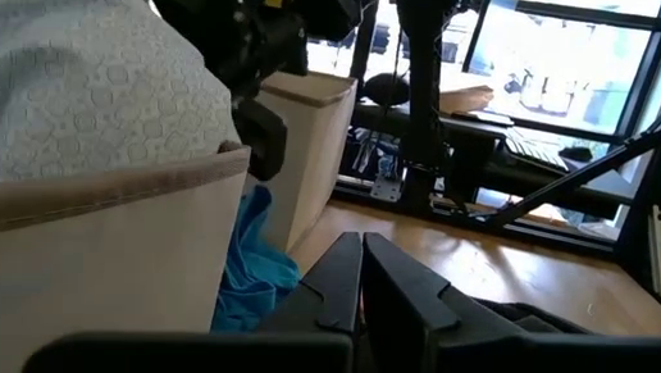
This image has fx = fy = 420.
direct distance the surface at x=488, y=32–the surface at x=360, y=55 (centimeters)	248.1
nearest to cam (the surface at x=142, y=322|the surface at x=360, y=55)	surface at x=142, y=322
more remote of the surface at x=624, y=63 and the surface at x=584, y=174	surface at x=624, y=63
camera proximity the surface at x=419, y=292 vs the surface at x=415, y=99	surface at x=419, y=292
